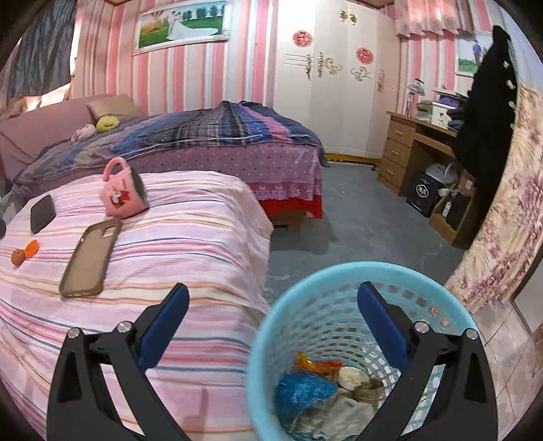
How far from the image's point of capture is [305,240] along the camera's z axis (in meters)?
1.054

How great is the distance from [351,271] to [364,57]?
8.553ft

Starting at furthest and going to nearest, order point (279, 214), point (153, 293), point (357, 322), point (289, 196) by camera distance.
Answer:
point (279, 214)
point (289, 196)
point (357, 322)
point (153, 293)

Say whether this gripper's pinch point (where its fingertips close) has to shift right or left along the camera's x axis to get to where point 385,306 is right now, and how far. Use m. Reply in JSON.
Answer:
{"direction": "right", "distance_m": 0.050}

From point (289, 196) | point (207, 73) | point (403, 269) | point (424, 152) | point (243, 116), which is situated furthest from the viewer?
point (207, 73)

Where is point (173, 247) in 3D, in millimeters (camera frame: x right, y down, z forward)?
(-117, 30, 227)

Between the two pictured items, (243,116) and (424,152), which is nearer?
(243,116)

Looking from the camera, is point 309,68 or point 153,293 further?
point 309,68

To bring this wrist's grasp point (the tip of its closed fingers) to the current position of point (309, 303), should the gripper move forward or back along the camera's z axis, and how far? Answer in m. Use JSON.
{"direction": "forward", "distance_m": 0.073}

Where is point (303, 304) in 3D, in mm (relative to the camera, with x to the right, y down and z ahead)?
(31, 81, 193)

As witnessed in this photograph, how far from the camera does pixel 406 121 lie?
138.5 cm

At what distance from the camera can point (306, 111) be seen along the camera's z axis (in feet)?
6.486

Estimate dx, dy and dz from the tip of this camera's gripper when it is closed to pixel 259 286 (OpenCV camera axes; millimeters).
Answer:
(-22, 72, 216)

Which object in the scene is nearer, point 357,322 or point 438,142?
point 357,322

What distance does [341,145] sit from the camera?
2.243 meters

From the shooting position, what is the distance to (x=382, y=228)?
119.5cm

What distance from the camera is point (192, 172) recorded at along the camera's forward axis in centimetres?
40.9

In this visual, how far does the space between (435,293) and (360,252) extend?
85.3cm

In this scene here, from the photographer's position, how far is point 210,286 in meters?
0.194

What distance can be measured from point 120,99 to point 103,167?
212.3cm

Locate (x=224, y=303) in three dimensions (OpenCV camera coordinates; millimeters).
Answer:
(-45, 77, 186)

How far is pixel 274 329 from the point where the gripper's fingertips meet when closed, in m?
0.054

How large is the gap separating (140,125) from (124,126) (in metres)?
0.362

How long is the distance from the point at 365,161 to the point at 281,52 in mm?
1633

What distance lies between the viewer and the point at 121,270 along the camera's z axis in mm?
191

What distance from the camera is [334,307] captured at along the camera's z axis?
238 mm

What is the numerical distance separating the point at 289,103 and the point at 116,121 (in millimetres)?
1762
